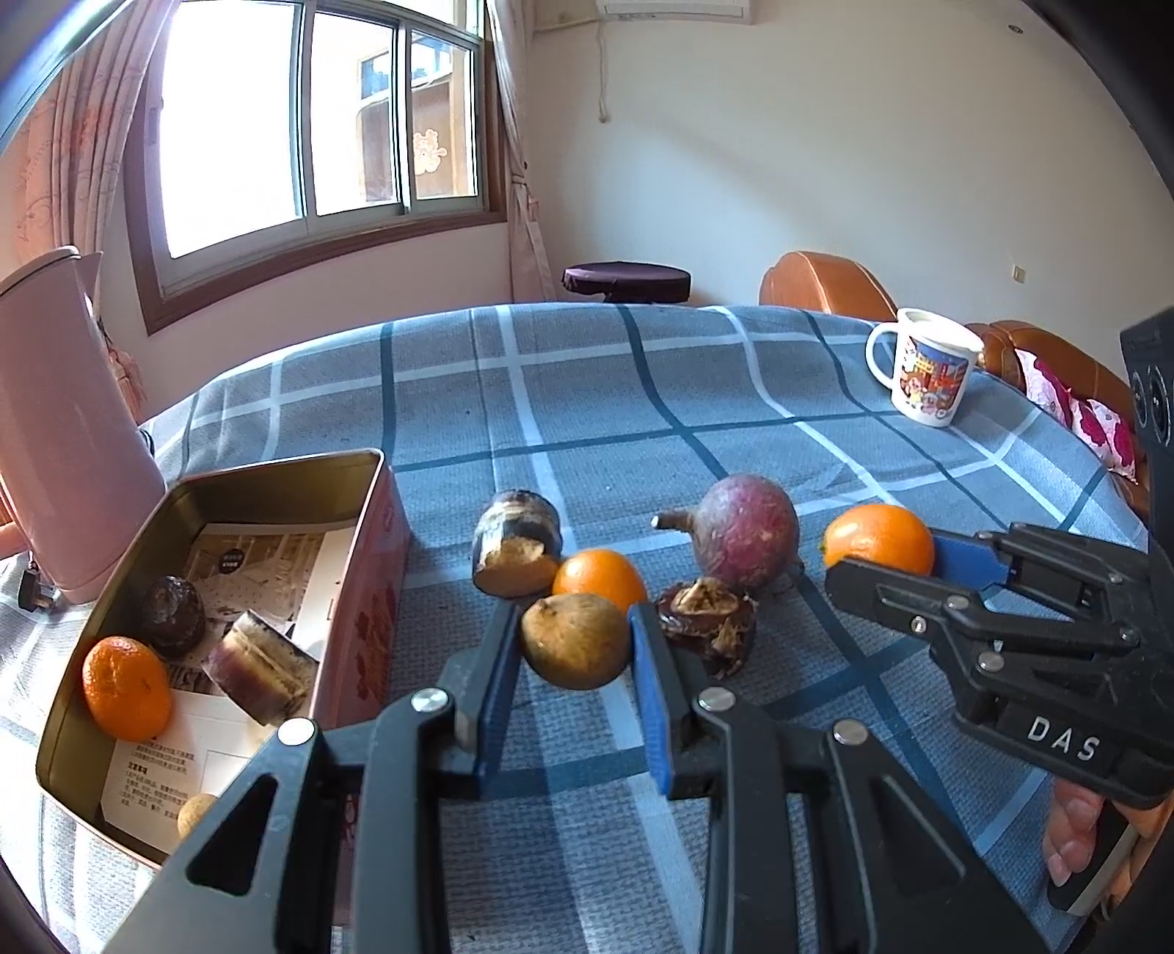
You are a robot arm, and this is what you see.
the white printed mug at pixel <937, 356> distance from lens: 295 mm.
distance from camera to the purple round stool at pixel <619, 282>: 1806 mm.
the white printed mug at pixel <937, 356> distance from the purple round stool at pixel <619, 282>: 1732 mm.
